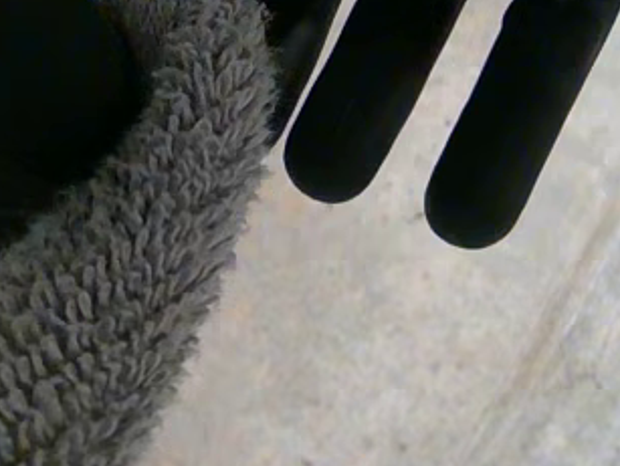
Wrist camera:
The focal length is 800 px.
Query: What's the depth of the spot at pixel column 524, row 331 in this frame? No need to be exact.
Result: about 77 cm
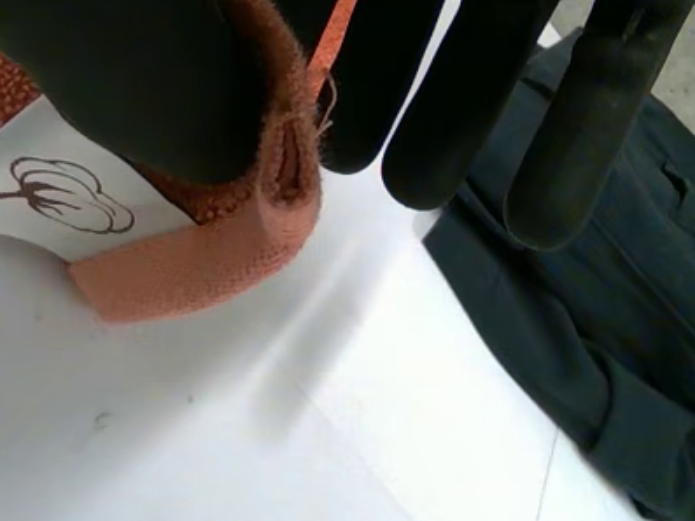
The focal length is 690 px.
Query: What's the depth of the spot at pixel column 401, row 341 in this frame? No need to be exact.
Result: about 24 cm
